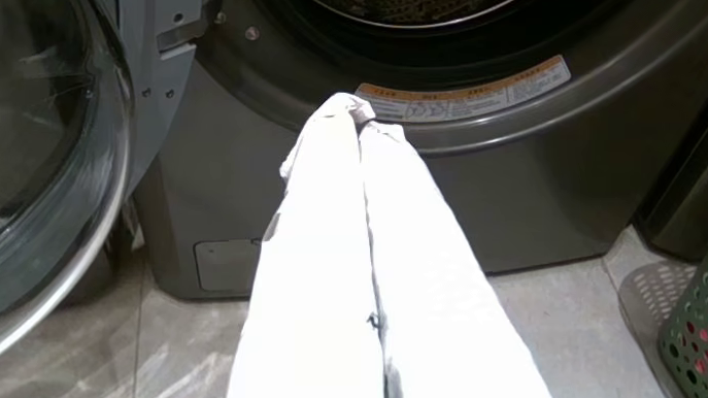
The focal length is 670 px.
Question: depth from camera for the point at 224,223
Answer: About 80.3 cm from the camera.

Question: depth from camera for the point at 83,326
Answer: About 91.1 cm from the camera.

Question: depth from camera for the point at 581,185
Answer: About 87.3 cm from the camera.

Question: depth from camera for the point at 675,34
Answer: About 72.3 cm from the camera.

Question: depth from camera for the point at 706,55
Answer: About 73.9 cm from the camera.

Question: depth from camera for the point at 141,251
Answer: About 99.0 cm from the camera.

